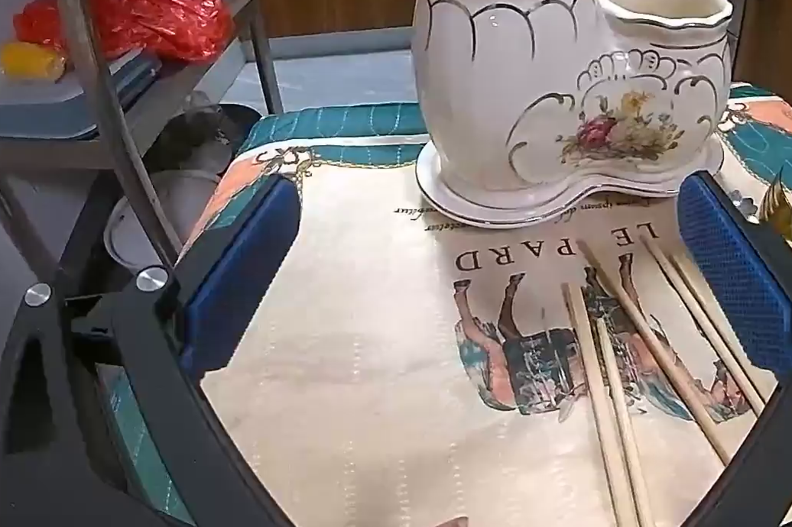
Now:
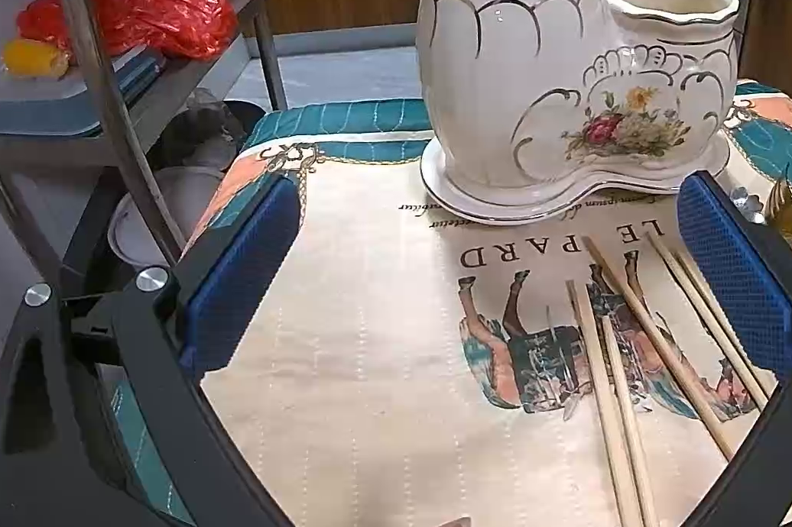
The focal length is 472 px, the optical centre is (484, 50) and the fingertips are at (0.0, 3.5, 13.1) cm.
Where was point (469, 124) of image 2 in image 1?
[464, 128]
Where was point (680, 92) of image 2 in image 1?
[673, 96]
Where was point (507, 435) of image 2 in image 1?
[503, 437]
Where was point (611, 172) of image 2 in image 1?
[605, 176]
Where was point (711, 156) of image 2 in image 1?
[705, 160]
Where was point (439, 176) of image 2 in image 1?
[435, 180]
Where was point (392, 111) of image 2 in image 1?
[388, 115]
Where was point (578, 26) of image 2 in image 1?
[572, 31]
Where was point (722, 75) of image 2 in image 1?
[716, 79]
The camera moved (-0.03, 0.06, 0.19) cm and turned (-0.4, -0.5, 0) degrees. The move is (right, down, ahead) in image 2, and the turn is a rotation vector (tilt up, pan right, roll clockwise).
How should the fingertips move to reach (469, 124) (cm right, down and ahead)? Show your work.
Same point in image 1: (464, 128)
Lens distortion: small
Without the rotation = (464, 128) rotated by (0.4, 0.5, 0) degrees = (468, 125)
Shift in x = 468 − 469 = -1 px, too small to triangulate
Estimated depth ≈ 20.5 cm
Right of the camera = (x − centre x) × depth / focal length = (469 − 484) × 20.5 / 472 = -0.7 cm
Down from the camera = (y − centre y) × depth / focal length = (124 − 50) × 20.5 / 472 = 3.2 cm
From the fingertips = (right, down, depth) − fingertips = (-0.7, 3.2, 20.5) − (0.0, 3.5, 13.1) = (-0.7, -0.3, 7.4) cm
Between the fingers? no
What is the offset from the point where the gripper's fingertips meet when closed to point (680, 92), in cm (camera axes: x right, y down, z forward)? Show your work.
Same point in image 1: (673, 96)
Lens distortion: small
Without the rotation = (673, 96) rotated by (0.4, 0.5, 0) degrees = (678, 93)
Shift in x = 678 − 680 = -2 px, too small to triangulate
Estimated depth ≈ 21.0 cm
Right of the camera ≈ 9.3 cm
Down from the camera ≈ 2.0 cm
From the fingertips = (right, down, depth) − fingertips = (9.3, 2.0, 21.0) − (0.0, 3.5, 13.1) = (9.3, -1.5, 7.9) cm
Between the fingers? no
